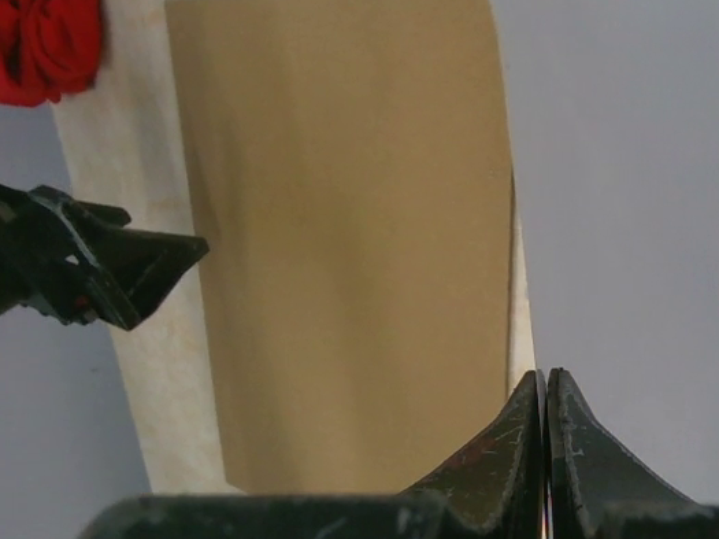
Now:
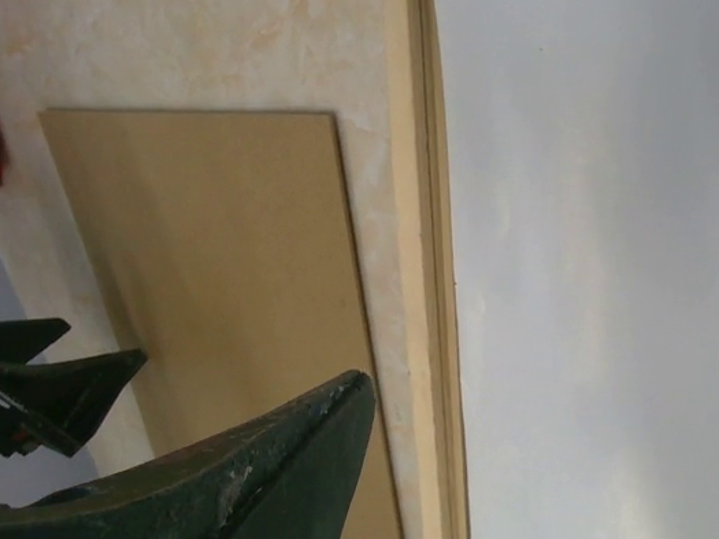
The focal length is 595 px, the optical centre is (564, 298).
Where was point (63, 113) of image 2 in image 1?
[192, 1]
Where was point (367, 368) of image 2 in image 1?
[505, 242]
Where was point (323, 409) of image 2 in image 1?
on the gripper
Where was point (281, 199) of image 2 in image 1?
[440, 68]
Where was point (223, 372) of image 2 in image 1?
[323, 267]
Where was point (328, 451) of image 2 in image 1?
on the gripper
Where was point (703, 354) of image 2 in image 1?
out of view
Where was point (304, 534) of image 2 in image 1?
on the gripper
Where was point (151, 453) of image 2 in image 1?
[205, 374]
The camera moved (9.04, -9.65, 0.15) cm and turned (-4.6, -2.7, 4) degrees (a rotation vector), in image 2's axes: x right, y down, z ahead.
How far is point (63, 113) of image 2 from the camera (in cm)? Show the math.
Match in image 1: (192, 1)
Lens distortion: too large to triangulate
Depth by eye ≈ 40.8 cm
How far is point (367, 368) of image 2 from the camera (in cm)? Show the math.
Match in image 1: (505, 242)
Lens distortion: small
Without the rotation = (505, 242) rotated by (4.6, 2.7, -4) degrees = (527, 197)
Shift in y = 197 - 368 = -171 px
Pixels from centre = 197 - 298 = -101 px
Depth = (focal length × move down - pixels from centre × move ahead) / shift = (595 × (-9.65) - (-101) × 0.15) / (-171) = (-5741.75 - (-15.15)) / (-171) = -5726.6 / (-171) = 33.5 cm
